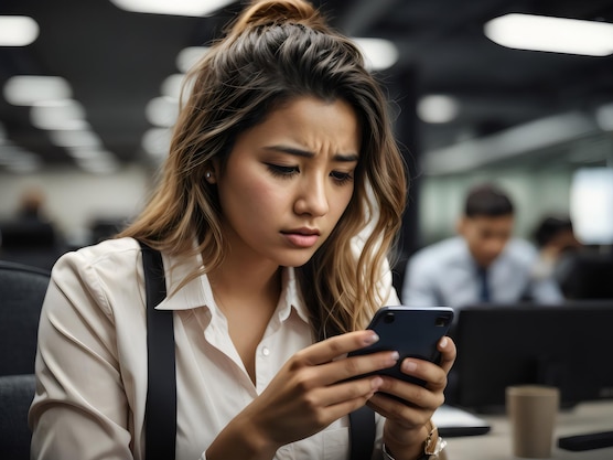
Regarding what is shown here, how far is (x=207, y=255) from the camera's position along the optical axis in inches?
51.3

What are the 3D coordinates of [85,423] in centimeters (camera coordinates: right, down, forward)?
(-37, 32, 110)

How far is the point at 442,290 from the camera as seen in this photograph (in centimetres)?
373

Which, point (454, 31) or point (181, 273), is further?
point (454, 31)

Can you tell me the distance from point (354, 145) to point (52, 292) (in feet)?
2.03

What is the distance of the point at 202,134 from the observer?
4.00 ft

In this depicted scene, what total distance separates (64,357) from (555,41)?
16.9ft

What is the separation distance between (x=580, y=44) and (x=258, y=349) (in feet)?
15.9

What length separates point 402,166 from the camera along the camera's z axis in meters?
1.40

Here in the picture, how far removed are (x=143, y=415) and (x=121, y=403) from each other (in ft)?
0.18

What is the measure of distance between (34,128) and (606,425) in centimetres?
1183

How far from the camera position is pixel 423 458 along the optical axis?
1193 mm

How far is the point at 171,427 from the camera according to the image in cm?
114

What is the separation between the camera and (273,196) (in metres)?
1.15

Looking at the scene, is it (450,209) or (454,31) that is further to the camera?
(450,209)

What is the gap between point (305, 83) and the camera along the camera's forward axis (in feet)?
3.91

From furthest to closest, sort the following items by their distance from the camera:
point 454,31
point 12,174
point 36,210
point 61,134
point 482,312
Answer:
point 12,174 → point 61,134 → point 36,210 → point 454,31 → point 482,312

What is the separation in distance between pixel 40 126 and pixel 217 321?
1146 cm

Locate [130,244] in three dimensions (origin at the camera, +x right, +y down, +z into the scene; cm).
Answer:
(-34, 3, 128)

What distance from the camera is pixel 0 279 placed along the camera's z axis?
1.36 m

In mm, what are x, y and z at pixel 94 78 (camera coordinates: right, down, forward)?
(-2672, -1902, 8244)

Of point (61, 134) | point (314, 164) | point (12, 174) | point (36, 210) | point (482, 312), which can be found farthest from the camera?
point (12, 174)

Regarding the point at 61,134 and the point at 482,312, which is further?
the point at 61,134
